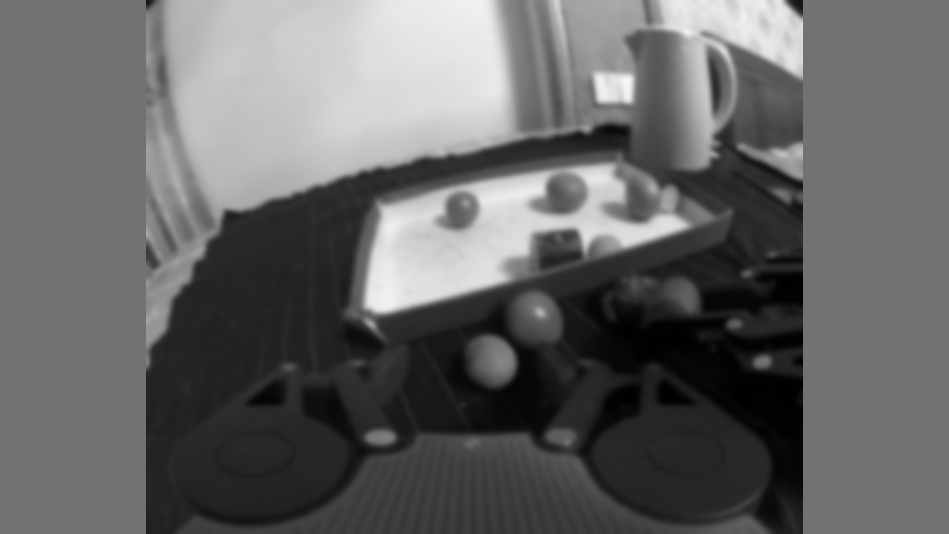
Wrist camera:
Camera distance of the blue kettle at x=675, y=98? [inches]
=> approximately 12.4 in
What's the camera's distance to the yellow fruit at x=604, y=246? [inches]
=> approximately 7.8 in
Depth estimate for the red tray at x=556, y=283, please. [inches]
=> approximately 7.1 in
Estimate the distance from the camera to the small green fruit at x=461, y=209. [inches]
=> approximately 11.2 in
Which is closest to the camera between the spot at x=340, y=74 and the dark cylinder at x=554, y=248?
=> the dark cylinder at x=554, y=248
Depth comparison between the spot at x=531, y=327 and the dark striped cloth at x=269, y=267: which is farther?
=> the dark striped cloth at x=269, y=267
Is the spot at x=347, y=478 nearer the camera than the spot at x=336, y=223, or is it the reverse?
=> the spot at x=347, y=478
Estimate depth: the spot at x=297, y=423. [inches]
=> approximately 2.4 in
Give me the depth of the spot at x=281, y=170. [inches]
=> approximately 31.2 in
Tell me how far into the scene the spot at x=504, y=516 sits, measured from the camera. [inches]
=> approximately 1.6 in
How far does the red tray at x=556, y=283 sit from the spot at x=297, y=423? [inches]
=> approximately 6.1 in
